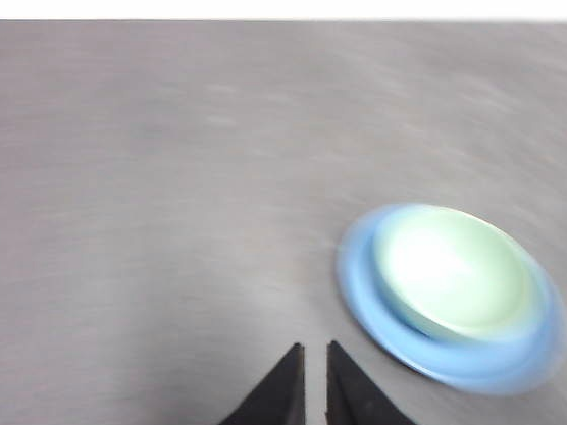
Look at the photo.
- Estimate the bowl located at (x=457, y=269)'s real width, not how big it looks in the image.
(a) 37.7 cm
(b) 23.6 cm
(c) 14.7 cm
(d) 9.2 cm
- c
